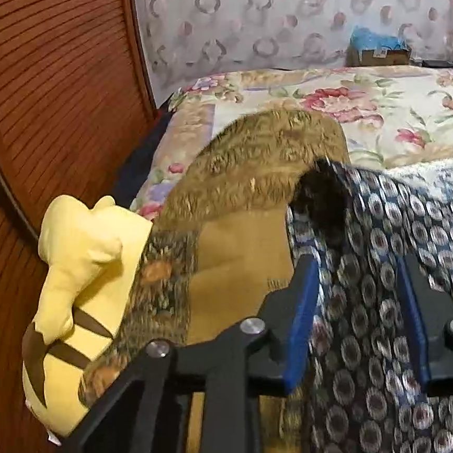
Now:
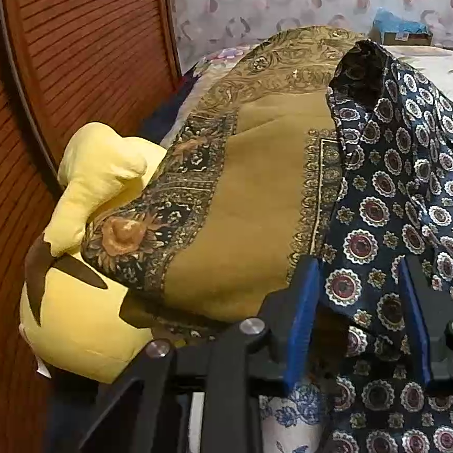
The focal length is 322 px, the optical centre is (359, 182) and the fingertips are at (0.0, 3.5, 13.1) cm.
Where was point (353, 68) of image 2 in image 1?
[313, 185]
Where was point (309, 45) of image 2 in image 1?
[268, 139]
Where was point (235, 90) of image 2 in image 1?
[194, 198]
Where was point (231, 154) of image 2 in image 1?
[196, 301]
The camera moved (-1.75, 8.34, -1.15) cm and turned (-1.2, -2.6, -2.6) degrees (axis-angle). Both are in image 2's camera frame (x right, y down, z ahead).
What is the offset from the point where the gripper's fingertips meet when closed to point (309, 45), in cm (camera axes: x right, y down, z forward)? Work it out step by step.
Match in image 1: (268, 139)
Lens distortion: too large to triangulate
Estimated depth: about 28.3 cm
Right of the camera: about -4.7 cm
Down from the camera: about -12.9 cm
From the fingertips = (right, down, depth) - fingertips = (-4.7, -12.9, 28.3) - (0.0, 3.5, 13.1) = (-4.7, -16.4, 15.2) cm
Between the fingers? no
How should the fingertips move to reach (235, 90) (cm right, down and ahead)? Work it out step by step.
Match in image 1: (194, 198)
Lens distortion: too large to triangulate
Estimated depth: about 25.6 cm
Right of the camera: about -10.8 cm
Down from the camera: about -8.0 cm
From the fingertips = (right, down, depth) - fingertips = (-10.8, -8.0, 25.6) - (0.0, 3.5, 13.1) = (-10.8, -11.5, 12.5) cm
Between the fingers? no
